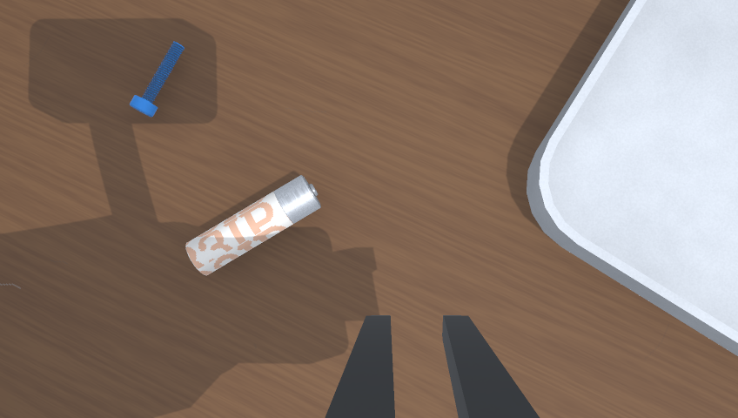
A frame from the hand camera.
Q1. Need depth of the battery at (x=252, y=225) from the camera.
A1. Roughly 186 mm

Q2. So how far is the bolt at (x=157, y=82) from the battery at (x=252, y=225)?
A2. Roughly 71 mm

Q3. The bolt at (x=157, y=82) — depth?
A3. Roughly 202 mm

